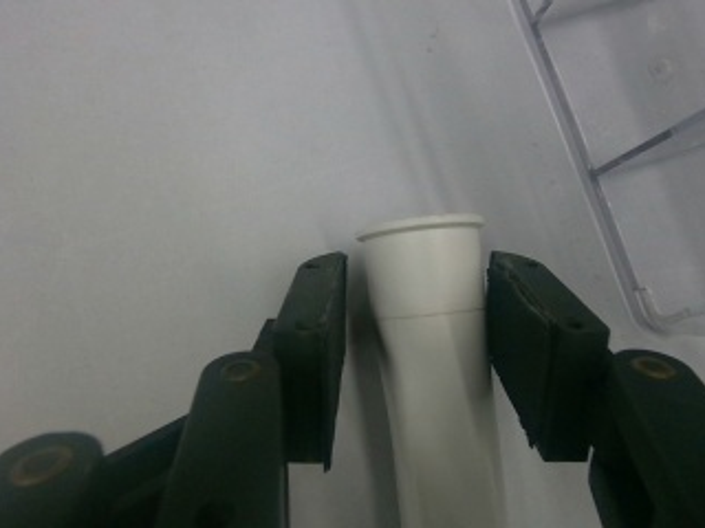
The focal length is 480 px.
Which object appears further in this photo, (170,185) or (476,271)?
(170,185)

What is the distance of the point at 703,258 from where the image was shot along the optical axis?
112 mm

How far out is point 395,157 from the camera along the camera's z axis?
4.54 inches

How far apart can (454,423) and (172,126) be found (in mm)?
92

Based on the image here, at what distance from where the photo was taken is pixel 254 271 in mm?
112

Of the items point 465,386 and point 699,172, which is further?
point 699,172

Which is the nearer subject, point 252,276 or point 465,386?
point 465,386

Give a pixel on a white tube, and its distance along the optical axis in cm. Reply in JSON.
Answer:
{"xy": [426, 331], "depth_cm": 7.6}

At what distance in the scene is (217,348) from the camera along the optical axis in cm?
11.0

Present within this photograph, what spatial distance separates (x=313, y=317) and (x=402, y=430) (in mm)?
25

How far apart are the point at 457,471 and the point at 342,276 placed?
0.124 feet

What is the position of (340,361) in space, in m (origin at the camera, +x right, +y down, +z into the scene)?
(-0.002, 0.017, 0.084)

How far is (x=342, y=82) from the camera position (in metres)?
0.117

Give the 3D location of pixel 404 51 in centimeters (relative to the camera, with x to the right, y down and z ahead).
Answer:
(1.3, -5.3, 11.8)

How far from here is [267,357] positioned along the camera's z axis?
6.9 centimetres

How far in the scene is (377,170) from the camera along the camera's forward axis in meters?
0.115

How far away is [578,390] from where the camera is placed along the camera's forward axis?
6.6 centimetres

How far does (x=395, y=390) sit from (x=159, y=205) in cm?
7.1
